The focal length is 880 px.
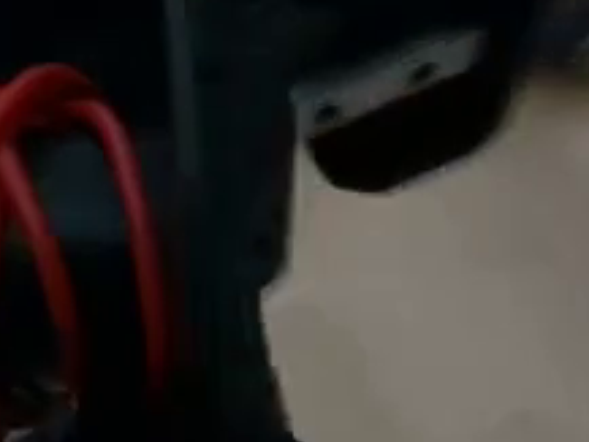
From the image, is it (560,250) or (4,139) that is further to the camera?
(560,250)

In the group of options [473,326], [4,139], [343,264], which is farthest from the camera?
[343,264]

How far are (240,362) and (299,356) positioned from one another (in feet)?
1.050

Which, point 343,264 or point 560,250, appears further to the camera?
point 343,264

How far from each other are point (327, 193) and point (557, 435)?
0.178 metres

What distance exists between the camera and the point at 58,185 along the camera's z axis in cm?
10.2

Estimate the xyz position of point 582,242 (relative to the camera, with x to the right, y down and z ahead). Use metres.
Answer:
(0.117, 0.010, 0.402)

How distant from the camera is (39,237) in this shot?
96 millimetres

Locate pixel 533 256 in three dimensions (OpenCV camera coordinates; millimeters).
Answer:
(99, 16, 405)

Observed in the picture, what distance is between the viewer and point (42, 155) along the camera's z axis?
104 mm

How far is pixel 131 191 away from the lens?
0.100 m

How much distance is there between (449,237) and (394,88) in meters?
0.260

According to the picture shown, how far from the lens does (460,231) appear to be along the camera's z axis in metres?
0.429

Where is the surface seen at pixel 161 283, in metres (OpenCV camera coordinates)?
(-0.015, 0.007, 0.097)

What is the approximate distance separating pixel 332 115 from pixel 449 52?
24 mm

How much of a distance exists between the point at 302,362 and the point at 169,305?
31.8 centimetres

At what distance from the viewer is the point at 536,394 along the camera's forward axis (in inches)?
14.31

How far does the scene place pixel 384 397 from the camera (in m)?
0.384

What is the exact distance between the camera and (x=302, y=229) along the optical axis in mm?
465

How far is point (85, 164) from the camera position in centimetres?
10.4

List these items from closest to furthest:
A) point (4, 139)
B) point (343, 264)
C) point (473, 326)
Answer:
point (4, 139) < point (473, 326) < point (343, 264)

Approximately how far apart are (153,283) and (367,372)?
30.8 cm

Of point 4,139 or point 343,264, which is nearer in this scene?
point 4,139
